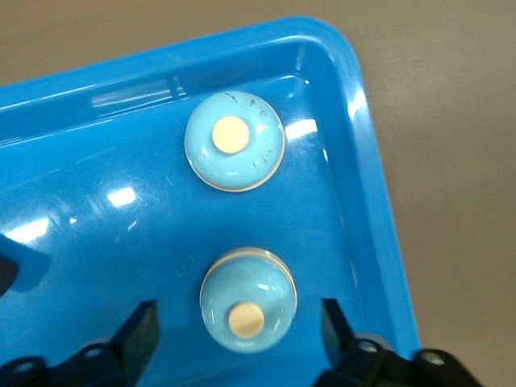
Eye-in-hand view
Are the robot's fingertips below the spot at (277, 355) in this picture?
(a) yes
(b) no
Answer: b
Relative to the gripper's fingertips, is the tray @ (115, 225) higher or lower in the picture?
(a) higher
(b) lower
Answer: a
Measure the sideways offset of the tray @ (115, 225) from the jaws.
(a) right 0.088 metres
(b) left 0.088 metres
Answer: b
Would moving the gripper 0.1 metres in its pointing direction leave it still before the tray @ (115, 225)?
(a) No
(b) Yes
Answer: a
